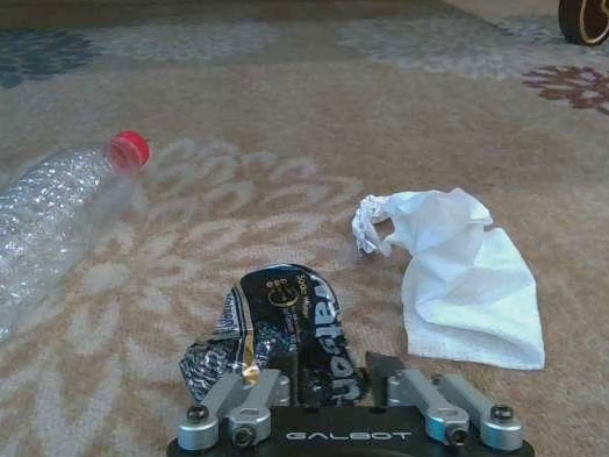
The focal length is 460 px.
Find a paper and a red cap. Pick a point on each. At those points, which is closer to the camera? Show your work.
Paper: at (470, 283), depth ≈ 28.7 cm
Red cap: at (128, 140), depth ≈ 37.5 cm
Depths: 28.7 < 37.5
Closer to the camera: paper
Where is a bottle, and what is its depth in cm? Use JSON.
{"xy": [15, 248], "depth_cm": 26.4}
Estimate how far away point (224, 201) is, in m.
0.390
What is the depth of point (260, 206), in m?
0.384
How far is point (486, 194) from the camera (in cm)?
40.5
